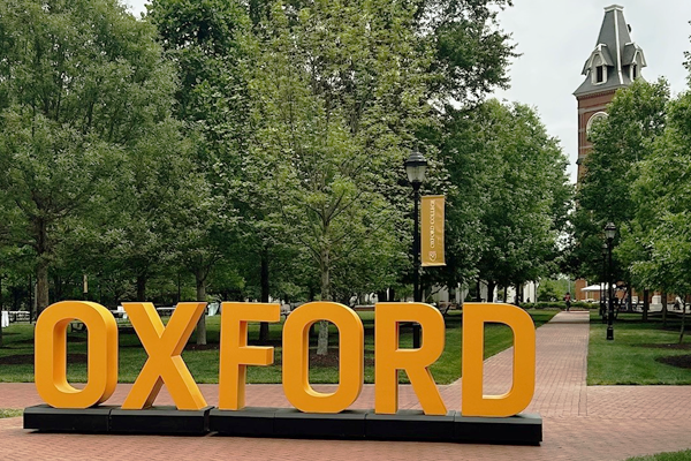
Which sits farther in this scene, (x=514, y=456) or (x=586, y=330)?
(x=586, y=330)

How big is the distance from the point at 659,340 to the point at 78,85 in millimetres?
23531

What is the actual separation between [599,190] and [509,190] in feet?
16.5

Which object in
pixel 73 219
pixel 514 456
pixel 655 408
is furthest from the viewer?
pixel 73 219

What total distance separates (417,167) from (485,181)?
18.5 metres

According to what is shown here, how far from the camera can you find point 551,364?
23938mm

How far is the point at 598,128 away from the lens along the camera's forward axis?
156 feet

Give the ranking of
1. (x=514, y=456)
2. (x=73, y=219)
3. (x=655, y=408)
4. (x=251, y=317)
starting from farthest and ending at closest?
1. (x=73, y=219)
2. (x=655, y=408)
3. (x=251, y=317)
4. (x=514, y=456)

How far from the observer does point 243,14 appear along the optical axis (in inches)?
1304

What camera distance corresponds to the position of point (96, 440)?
40.5ft

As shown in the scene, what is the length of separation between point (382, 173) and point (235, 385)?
13226 mm

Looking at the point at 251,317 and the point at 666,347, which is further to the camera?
the point at 666,347

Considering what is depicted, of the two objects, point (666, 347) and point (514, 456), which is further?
point (666, 347)

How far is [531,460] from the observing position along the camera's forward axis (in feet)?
35.1

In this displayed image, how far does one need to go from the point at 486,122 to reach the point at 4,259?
838 inches

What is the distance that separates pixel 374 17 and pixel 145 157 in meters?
8.45

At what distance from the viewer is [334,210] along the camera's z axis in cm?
2341

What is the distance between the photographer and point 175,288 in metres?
48.2

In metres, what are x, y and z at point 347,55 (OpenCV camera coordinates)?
(0.05, -5.03, 23.70)

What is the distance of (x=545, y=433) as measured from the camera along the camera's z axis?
12.8 metres

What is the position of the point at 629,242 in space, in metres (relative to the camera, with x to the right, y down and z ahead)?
(12.82, 0.55, 37.16)

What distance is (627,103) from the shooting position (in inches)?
1802

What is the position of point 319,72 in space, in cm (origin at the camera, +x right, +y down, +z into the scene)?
(-78, -476, 2472)
